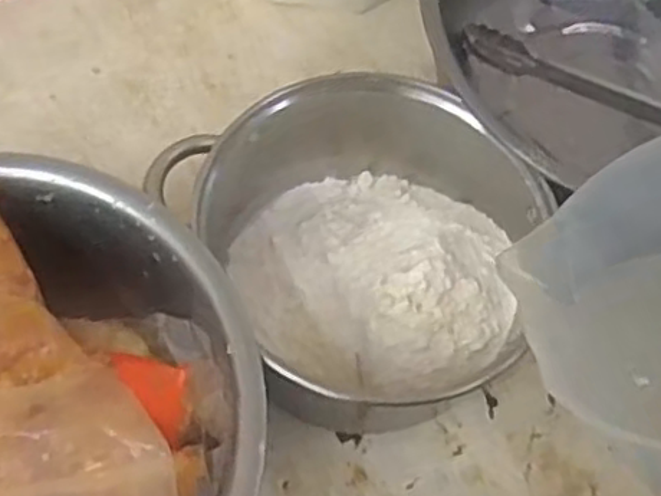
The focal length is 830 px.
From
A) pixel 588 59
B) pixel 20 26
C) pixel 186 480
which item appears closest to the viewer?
pixel 186 480

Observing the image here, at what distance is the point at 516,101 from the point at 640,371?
1.026 ft

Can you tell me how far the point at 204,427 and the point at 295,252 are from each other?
6.35 inches

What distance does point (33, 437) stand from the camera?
1.362 feet

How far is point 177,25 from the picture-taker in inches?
29.31

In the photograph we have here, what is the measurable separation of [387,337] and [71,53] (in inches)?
15.16

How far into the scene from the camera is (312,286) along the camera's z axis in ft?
2.004

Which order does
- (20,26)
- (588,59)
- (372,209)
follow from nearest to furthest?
(372,209) → (20,26) → (588,59)

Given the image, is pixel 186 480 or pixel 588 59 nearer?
pixel 186 480

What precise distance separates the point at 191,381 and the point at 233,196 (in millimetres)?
165

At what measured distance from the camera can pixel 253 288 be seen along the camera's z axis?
62.1 centimetres

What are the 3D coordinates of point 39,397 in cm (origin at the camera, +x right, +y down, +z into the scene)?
(-15.3, 7.8, 43.3)

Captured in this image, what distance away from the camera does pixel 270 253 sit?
634mm

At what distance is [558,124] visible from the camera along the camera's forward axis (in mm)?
690

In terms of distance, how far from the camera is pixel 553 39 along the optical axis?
0.778m

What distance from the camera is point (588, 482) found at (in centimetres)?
60.2

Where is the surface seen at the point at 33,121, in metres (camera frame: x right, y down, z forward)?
(-0.248, -0.106, 0.674)

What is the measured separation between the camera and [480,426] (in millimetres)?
615

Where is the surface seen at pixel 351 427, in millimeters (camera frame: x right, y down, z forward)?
(14, 126, 593)

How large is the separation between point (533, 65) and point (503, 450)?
0.309 meters

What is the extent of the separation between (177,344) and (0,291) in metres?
0.122

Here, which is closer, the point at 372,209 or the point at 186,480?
the point at 186,480

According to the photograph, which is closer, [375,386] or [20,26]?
[375,386]
